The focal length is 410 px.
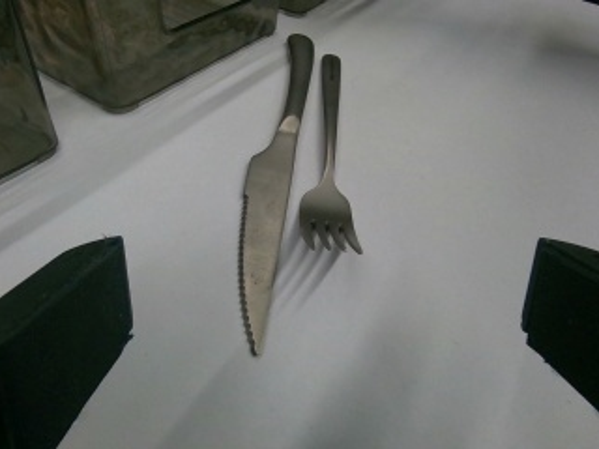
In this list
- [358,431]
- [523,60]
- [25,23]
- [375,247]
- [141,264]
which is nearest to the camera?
[358,431]

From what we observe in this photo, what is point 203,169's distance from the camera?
0.189 m

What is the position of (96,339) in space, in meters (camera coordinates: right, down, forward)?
(-0.038, 0.022, 0.076)

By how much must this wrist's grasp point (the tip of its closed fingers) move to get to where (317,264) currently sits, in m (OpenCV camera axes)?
(0.000, 0.009, 0.050)

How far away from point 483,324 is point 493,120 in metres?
0.155

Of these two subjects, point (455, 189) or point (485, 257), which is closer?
point (485, 257)

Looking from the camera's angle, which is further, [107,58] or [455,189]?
[455,189]

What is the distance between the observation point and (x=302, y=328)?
0.145 metres

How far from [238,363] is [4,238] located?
100 millimetres

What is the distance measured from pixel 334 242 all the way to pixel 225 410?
7.9cm

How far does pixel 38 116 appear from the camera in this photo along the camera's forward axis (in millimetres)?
167

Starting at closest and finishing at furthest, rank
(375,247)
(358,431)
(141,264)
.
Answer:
1. (358,431)
2. (141,264)
3. (375,247)

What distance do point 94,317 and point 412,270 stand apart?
0.419 ft

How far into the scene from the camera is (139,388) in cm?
12.2

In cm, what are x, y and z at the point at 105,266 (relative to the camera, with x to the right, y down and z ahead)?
(-3.7, 0.8, 7.7)

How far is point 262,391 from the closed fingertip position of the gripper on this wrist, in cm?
5.1

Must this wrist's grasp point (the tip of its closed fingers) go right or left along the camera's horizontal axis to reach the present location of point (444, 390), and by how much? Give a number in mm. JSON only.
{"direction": "right", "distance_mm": 42}

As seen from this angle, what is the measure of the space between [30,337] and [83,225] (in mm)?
110

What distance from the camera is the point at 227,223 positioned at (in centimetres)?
17.0

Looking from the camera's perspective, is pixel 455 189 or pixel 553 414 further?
pixel 455 189

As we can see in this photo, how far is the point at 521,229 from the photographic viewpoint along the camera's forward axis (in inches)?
7.76

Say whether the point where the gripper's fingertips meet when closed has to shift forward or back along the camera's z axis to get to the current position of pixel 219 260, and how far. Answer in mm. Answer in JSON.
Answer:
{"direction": "forward", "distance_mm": 44}

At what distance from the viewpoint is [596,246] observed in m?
0.198

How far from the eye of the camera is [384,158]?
216mm

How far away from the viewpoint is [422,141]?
0.762 feet

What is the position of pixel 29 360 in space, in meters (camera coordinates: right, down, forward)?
(-0.040, 0.020, 0.059)

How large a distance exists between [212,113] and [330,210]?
9.0 centimetres
